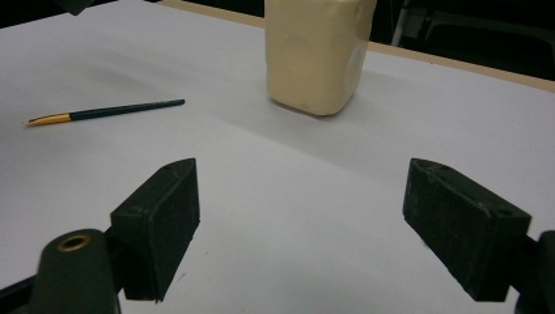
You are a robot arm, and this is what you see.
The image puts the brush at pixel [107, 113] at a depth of 28.3cm.
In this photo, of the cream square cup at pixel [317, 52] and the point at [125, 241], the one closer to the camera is the point at [125, 241].
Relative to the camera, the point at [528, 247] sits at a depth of 6.4cm.
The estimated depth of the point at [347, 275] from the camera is 17.0cm.
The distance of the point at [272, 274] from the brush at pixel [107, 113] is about 23.1cm.
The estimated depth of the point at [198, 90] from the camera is 32.3cm.
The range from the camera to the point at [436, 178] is 8.0cm.
